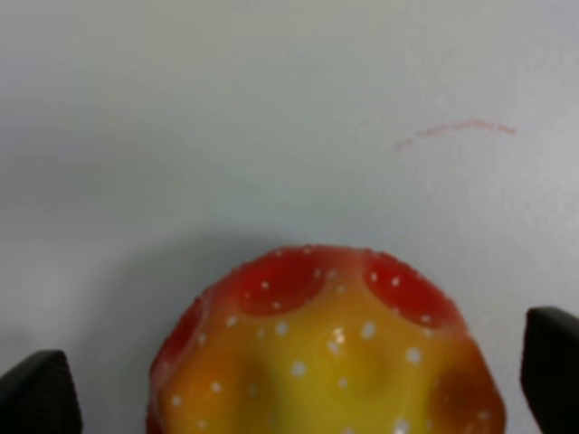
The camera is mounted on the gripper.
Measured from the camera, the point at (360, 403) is 0.076 m away.
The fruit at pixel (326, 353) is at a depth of 0.079 m.
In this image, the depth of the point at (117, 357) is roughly 0.136 m.
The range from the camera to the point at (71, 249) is 0.135 m.
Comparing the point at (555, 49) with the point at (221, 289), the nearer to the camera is the point at (221, 289).
